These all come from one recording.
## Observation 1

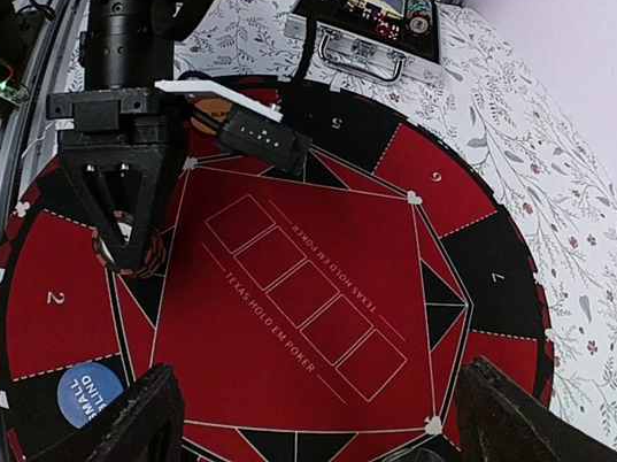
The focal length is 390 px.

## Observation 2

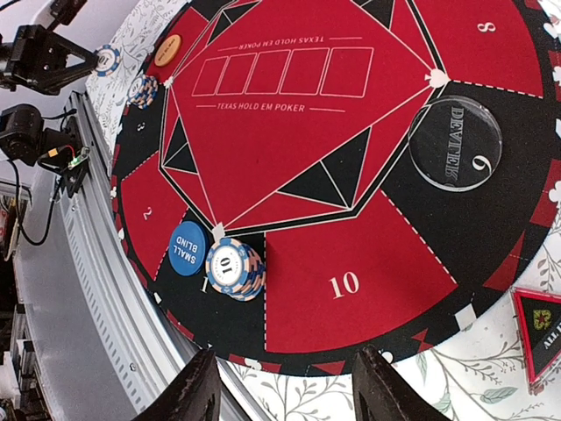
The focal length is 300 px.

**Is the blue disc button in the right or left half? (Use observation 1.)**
left

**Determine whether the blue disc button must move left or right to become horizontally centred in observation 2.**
right

